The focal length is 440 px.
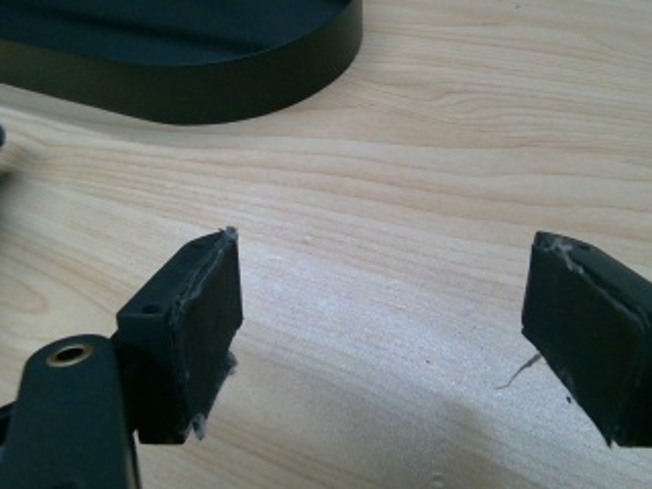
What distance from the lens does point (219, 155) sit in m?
0.190

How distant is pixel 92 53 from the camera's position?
190 mm

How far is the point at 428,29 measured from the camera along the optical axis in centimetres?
23.9

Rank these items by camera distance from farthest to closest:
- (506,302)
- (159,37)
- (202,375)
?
(159,37)
(506,302)
(202,375)

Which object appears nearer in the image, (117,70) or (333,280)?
(333,280)

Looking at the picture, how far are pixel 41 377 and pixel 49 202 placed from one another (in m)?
0.143

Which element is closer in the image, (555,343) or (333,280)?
(555,343)

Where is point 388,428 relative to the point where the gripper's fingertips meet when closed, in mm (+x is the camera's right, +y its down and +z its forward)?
(3, 45, 10)

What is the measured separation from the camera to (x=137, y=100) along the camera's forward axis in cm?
20.0

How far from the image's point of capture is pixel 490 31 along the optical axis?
23.4 cm

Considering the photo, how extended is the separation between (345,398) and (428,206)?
0.255 feet

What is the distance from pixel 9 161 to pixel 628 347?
0.233 m

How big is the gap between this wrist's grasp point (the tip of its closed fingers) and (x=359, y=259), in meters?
0.043

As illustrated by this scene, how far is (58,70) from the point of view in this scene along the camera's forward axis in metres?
0.205

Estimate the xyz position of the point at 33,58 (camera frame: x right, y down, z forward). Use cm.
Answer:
(-13.3, -8.5, 20.6)

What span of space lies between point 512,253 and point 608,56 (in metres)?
0.141

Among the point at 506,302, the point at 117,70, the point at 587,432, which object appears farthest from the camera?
the point at 117,70

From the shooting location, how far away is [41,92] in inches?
8.91

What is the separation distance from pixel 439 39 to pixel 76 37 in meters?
0.200

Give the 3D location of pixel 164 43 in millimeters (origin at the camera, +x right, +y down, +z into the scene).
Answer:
(-87, -108, 240)

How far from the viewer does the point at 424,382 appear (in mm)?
129

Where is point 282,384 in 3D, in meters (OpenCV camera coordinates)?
(-0.013, 0.041, 0.131)

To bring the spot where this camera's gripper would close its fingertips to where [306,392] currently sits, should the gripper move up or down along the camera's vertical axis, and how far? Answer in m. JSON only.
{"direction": "down", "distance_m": 0.037}

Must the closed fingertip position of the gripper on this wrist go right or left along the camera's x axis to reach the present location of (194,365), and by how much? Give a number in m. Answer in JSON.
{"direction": "left", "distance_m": 0.036}

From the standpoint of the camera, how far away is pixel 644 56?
215mm

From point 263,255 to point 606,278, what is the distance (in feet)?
0.364

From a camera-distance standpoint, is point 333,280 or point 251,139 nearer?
point 333,280
